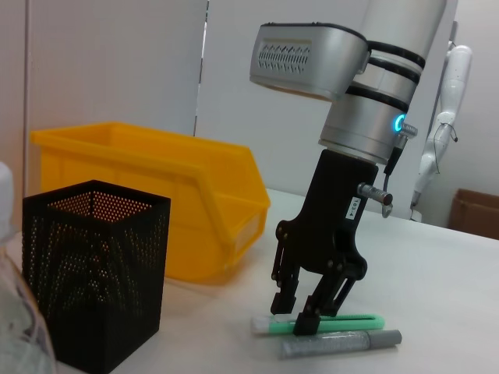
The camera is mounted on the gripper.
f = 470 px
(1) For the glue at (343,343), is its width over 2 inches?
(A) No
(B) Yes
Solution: (A)
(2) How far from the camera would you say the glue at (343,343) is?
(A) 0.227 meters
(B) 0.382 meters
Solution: (B)
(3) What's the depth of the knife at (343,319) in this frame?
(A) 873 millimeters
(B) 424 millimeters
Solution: (B)
